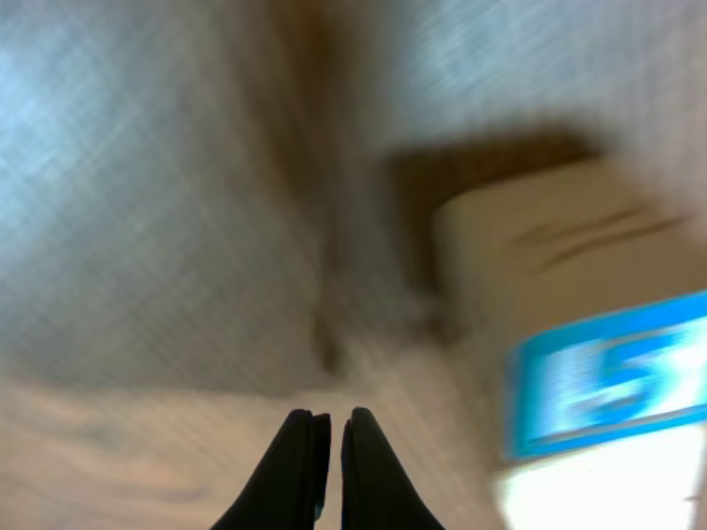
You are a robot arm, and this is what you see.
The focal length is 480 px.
The point at (50, 277) sits 7.6 cm from the camera.
The photo places the point at (508, 139) at a depth of 7.5 cm.
The z-distance from the camera to the point at (257, 168) is 7.1 cm.
The photo places the point at (190, 158) at a depth of 6.8 cm.
From the camera's viewpoint, the closer of the point at (444, 44) and the point at (84, 361) is the point at (444, 44).
